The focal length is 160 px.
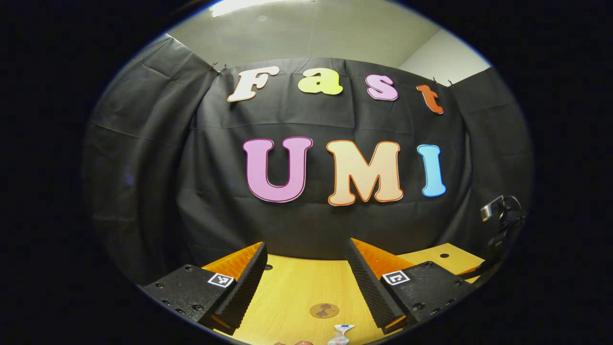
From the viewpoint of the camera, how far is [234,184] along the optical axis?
631 mm

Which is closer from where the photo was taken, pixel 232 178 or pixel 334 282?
pixel 334 282

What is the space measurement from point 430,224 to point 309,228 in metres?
0.613

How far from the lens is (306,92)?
0.680 m

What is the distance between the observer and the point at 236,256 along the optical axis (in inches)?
4.07

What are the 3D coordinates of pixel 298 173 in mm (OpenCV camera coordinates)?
(-34, -8, 612)

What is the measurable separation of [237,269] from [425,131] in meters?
0.930

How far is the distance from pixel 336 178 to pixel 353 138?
217 millimetres

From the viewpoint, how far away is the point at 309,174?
617 millimetres

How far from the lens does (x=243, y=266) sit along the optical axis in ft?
0.291

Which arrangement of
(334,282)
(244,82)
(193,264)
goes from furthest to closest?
(244,82) > (193,264) > (334,282)

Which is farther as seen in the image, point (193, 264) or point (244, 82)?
point (244, 82)

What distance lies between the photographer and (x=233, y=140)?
2.138ft

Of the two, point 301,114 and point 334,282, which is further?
point 301,114

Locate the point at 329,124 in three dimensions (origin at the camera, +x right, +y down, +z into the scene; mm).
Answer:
(101, -253, 642)

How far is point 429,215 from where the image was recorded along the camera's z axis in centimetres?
54.7

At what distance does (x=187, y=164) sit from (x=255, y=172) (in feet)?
1.250

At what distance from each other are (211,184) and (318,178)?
0.495 m

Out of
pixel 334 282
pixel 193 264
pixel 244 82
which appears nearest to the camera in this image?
pixel 334 282

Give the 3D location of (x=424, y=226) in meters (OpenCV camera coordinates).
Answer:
(0.571, 0.282, 0.538)

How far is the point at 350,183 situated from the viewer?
2.001 ft

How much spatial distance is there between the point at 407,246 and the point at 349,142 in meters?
0.621

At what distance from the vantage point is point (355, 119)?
648 millimetres
